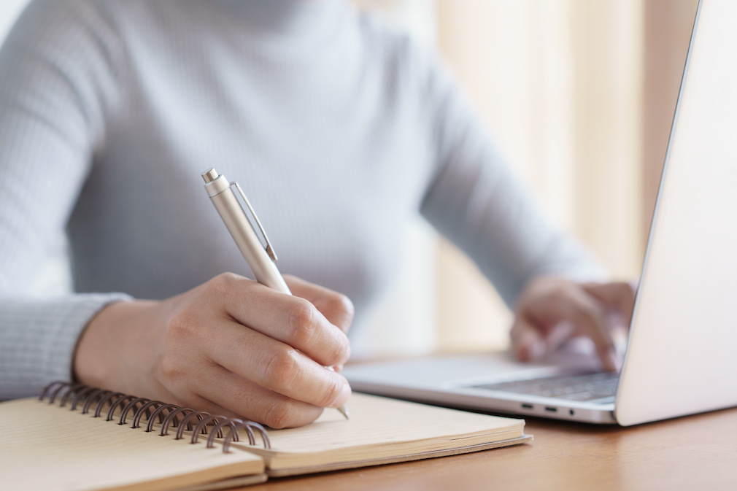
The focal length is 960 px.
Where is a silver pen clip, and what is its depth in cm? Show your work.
Location: (257, 222)
Opposite edges: (234, 181), (276, 260)
Span in the image = sqrt((276 - 234)^2 + (260 - 181)^2) = 89 px
Real span: about 4.4 cm
Depth = focal length * real span / span in the image = 960 * 4.4 / 89 = 47.5 cm
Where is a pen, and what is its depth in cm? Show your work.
Location: (246, 235)
Opposite edges: (211, 168), (346, 416)
Span in the image = sqrt((346 - 211)^2 + (416 - 168)^2) = 282 px
Real span: about 13.3 cm
Depth = focal length * real span / span in the image = 960 * 13.3 / 282 = 45.3 cm
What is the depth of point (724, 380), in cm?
51.3
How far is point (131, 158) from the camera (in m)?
0.79
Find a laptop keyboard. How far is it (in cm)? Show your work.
Location: (565, 387)
Opposite edges: (473, 387), (616, 387)
Span in the image = 616 - 473 = 143 px
Real span: about 8.6 cm
Depth = focal length * real span / span in the image = 960 * 8.6 / 143 = 57.7 cm
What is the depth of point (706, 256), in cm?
47.1
